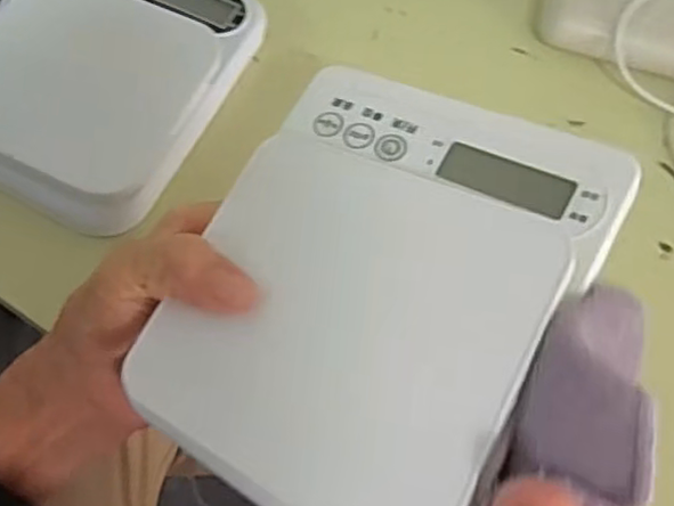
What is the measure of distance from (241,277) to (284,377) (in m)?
0.039

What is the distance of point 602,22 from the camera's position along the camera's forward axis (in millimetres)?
480

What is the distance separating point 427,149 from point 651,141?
22.4 cm

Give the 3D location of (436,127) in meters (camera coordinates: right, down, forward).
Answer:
(0.039, -0.054, 0.309)

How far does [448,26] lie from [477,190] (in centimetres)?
23.4

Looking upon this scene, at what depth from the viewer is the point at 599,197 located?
284mm

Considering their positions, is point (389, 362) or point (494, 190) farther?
point (494, 190)

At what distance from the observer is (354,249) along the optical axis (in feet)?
0.928

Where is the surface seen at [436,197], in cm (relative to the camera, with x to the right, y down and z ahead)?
(3.6, -2.3, 29.2)

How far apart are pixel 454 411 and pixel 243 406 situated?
0.228ft

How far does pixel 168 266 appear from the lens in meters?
0.264

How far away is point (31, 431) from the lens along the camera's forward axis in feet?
0.982

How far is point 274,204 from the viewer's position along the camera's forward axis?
289 millimetres

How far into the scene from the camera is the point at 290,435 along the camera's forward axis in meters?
0.256

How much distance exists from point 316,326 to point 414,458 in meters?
0.053

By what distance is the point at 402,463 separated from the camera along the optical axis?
0.805 ft

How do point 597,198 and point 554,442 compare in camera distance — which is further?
point 597,198

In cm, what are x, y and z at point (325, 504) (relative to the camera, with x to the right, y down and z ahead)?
(-0.7, 7.9, 24.7)

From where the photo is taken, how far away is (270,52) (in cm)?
45.2

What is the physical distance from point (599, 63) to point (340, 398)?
1.093 ft
